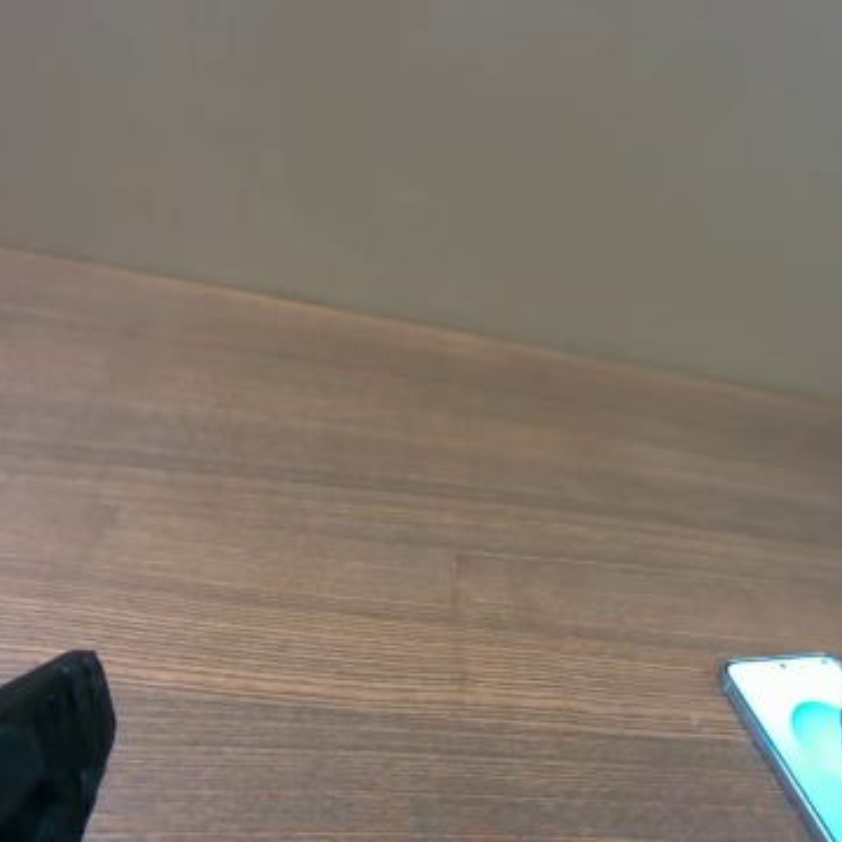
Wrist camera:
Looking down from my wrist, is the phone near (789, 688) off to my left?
Nope.
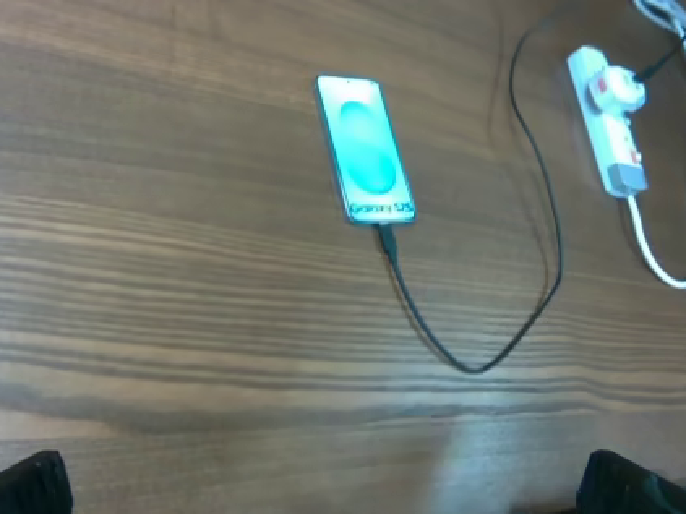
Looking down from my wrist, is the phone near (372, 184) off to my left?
Nope.
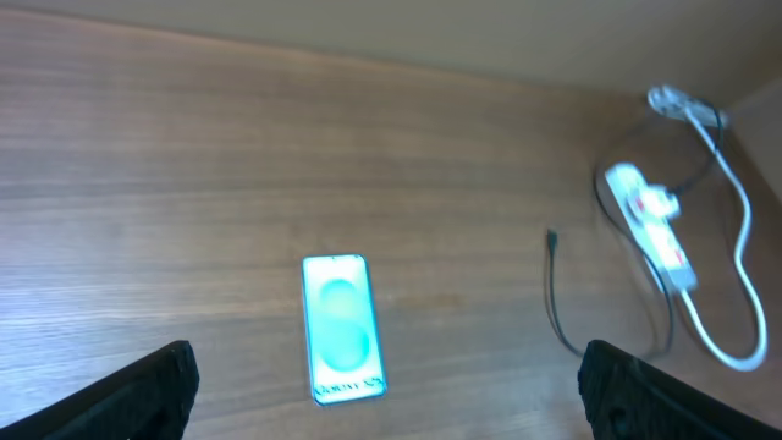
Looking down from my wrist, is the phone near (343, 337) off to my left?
Yep.
